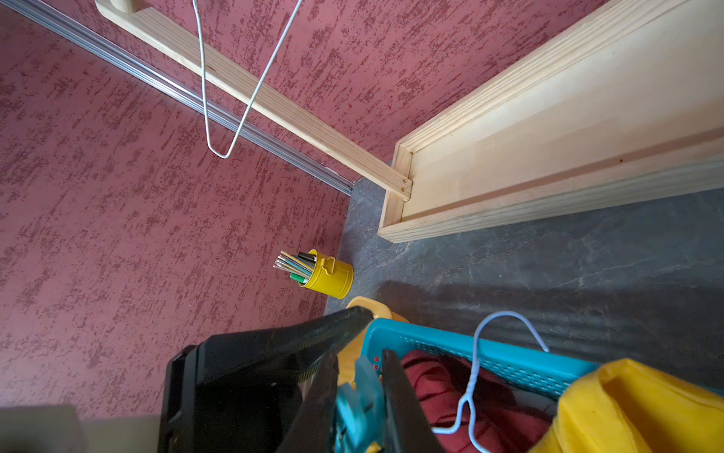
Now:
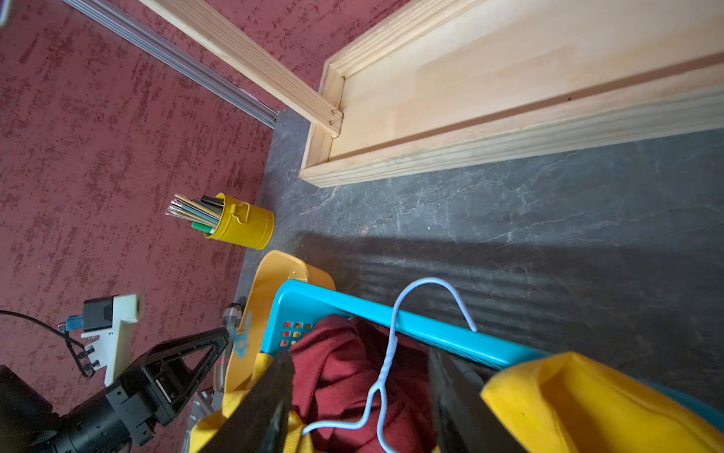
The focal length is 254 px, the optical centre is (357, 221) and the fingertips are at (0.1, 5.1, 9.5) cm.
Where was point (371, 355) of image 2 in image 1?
[455, 383]
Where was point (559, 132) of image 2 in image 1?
[612, 189]
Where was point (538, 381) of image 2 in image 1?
[600, 381]
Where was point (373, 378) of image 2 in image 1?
[460, 395]
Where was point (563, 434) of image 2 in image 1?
[625, 420]
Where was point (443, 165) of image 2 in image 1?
[508, 220]
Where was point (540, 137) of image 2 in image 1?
[596, 194]
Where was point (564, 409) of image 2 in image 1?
[627, 407]
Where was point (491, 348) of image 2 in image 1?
[562, 365]
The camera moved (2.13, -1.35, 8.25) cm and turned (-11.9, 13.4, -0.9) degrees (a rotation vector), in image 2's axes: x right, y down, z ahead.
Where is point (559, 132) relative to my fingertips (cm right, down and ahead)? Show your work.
Match in image 1: (612, 189)
Lens distortion: small
Corrected for the turn = (612, 189) rotated by (11.9, -13.4, 0.9) degrees = (522, 147)
Shift in x = 522 - 559 = -37 px
Pixels from centre = 522 - 357 = 165 px
Depth = (focal length × move right - pixels from centre × move ahead) / shift = (254 × 2.13 - 165 × 8.25) / (-37) = (541.02 - 1361.25) / (-37) = -820.23 / (-37) = 22.2 cm
Right of the camera ≈ 17.7 cm
Down from the camera ≈ -7.3 cm
Offset = (right, down, depth) - fingertips = (17.7, -7.3, 22.2) - (0.1, 5.1, 9.5) = (17.6, -12.4, 12.7) cm
Between the fingers? no
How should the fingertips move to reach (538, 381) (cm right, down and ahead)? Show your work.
Match in image 1: (600, 381)
Lens distortion: small
Corrected for the turn = (600, 381) rotated by (11.9, -13.4, 0.9) degrees = (489, 299)
Shift in y = 299 - 381 = -82 px
Pixels from centre = 299 - 221 = 78 px
Depth = (focal length × move down - pixels from centre × move ahead) / shift = (254 × (-1.35) - 78 × 8.25) / (-82) = (-342.9 - 643.5) / (-82) = -986.4 / (-82) = 12.0 cm
Right of the camera ≈ 8.6 cm
Down from the camera ≈ 7.1 cm
Offset = (right, down, depth) - fingertips = (8.6, 7.1, 12.0) - (0.1, 5.1, 9.5) = (8.5, 2.0, 2.5) cm
Between the fingers? no
